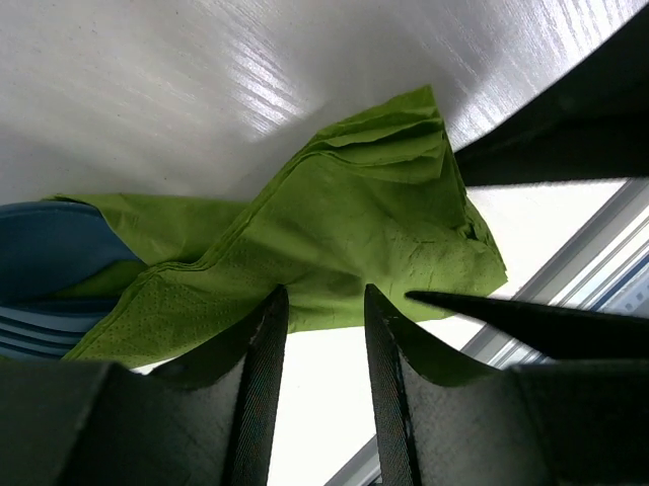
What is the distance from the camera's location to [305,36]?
0.112 metres

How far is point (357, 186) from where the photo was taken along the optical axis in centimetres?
13.8

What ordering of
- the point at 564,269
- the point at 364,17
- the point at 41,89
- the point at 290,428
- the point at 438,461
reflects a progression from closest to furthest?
the point at 438,461 < the point at 41,89 < the point at 364,17 < the point at 290,428 < the point at 564,269

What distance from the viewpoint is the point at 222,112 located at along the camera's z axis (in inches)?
4.48

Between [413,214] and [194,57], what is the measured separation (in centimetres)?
8.8

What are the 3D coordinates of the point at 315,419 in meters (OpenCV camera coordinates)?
(-0.005, 0.104, 0.230)

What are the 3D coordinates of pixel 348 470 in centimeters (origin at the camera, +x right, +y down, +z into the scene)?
(1.7, 16.9, 29.1)

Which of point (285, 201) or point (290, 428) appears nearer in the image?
point (285, 201)

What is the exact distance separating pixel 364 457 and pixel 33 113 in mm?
290

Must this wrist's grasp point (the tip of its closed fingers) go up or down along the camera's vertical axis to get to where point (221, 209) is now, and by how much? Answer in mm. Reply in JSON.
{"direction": "up", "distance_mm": 28}

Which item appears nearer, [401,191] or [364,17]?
[364,17]

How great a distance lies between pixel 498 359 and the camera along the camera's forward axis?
293 millimetres

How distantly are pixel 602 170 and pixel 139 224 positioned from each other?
0.462 ft

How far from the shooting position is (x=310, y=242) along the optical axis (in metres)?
0.141

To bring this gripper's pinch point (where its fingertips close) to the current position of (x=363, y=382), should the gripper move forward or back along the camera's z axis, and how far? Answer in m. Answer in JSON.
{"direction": "forward", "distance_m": 0.079}

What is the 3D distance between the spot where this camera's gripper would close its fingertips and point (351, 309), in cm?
2.1

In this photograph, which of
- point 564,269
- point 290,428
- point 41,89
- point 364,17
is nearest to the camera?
point 41,89

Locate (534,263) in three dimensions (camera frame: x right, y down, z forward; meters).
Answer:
(0.127, 0.013, 0.239)

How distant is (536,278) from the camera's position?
254mm

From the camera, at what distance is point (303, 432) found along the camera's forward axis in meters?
0.232

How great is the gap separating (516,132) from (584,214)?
149 millimetres

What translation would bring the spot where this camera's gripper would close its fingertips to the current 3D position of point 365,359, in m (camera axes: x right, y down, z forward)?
(0.024, 0.047, 0.067)

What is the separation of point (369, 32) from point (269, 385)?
0.106 m

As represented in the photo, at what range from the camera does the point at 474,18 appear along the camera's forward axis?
131 mm

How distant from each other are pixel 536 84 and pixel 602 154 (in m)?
0.059

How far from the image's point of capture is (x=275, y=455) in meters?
0.234

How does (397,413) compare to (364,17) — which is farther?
(364,17)
